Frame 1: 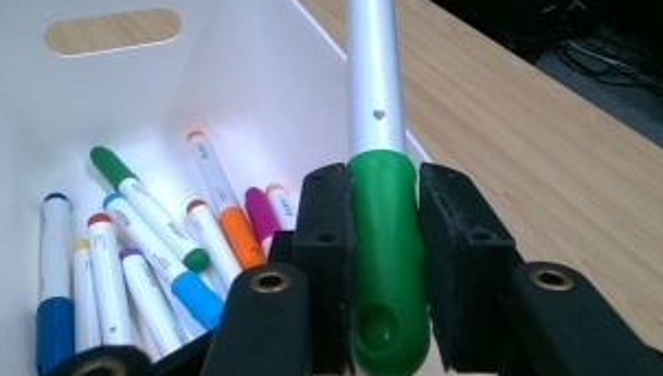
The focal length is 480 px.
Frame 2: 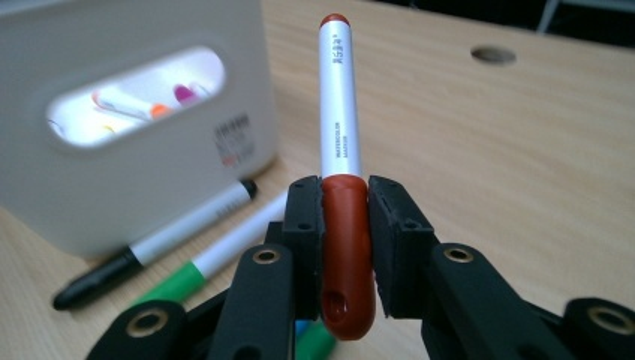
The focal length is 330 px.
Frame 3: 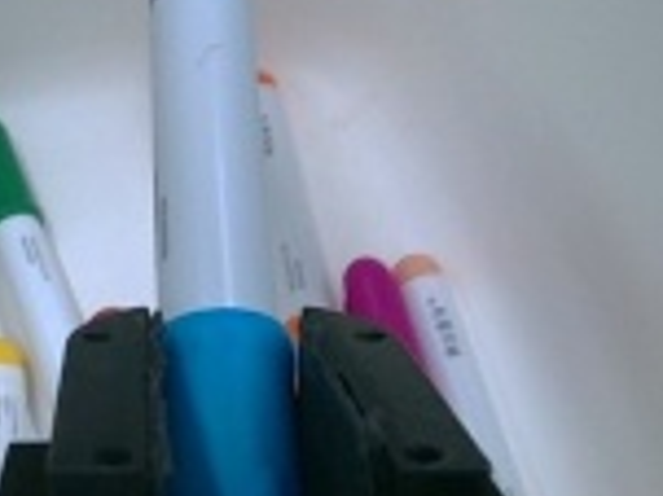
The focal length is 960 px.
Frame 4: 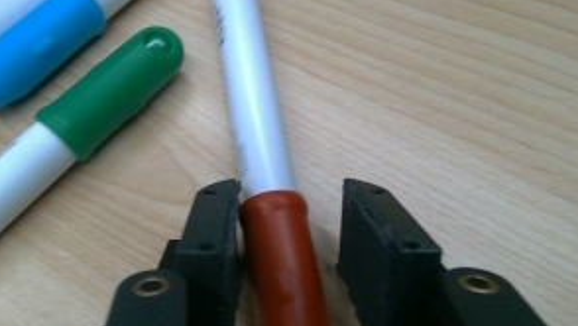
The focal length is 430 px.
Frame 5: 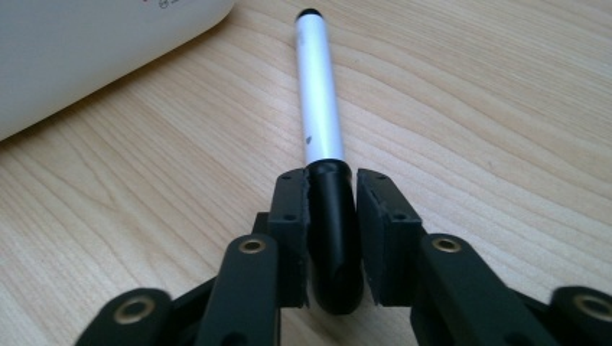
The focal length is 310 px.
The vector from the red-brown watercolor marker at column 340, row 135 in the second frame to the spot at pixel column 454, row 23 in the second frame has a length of 17.2 inches.
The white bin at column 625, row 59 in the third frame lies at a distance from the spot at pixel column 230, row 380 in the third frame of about 5.7 inches.
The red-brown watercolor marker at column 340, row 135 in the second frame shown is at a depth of 4.3 inches.
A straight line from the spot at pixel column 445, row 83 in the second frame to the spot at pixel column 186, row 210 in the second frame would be 11.1 inches long.
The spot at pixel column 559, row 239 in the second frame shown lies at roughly 8.1 inches from the camera.
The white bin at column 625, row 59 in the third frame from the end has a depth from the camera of 8.4 inches.
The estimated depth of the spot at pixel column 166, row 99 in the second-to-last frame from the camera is 5.2 inches.
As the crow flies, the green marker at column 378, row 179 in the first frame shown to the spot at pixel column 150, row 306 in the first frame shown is 8.5 inches.
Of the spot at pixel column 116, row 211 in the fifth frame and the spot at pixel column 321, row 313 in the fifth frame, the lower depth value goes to the spot at pixel column 321, row 313 in the fifth frame.
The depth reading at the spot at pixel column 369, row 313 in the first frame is 3.5 inches.
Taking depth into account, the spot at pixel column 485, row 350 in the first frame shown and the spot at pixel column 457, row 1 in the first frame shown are 68.7 inches apart.
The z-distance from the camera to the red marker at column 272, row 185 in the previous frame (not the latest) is 3.7 inches.
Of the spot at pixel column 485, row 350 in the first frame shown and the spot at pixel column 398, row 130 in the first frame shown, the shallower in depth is the spot at pixel column 485, row 350 in the first frame shown.
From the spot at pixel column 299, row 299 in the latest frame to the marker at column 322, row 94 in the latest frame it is 2.8 inches.
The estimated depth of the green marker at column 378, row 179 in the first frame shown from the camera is 4.1 inches.
